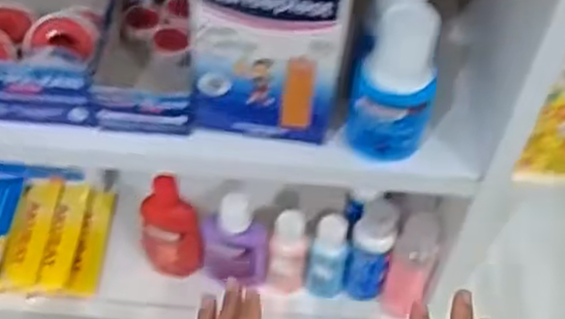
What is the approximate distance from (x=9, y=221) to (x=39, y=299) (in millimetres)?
84

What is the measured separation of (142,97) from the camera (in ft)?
1.709

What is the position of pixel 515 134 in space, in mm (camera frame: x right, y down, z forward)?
(150, -16, 497)

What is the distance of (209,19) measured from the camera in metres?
0.469

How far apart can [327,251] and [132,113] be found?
0.766ft

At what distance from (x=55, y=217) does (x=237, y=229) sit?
20.6 cm

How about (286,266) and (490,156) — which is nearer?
(490,156)

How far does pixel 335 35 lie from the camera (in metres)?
0.463

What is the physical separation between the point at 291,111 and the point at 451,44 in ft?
0.597

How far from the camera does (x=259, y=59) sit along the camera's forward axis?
0.491m

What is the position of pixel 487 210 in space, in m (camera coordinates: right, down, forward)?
(0.148, 0.038, 0.553)

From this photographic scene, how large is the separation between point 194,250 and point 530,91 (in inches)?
13.45

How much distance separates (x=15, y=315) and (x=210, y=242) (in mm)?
199

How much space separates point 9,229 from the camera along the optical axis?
0.714m

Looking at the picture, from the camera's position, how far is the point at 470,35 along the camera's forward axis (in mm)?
599

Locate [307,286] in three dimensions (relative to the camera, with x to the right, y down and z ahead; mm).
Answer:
(23, 121, 716)

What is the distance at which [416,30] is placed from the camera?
18.94 inches

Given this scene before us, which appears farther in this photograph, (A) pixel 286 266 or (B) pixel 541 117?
(A) pixel 286 266

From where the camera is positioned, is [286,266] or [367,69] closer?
[367,69]

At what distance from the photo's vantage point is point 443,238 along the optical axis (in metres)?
0.636

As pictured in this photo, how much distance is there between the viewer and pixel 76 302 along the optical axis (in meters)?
0.706
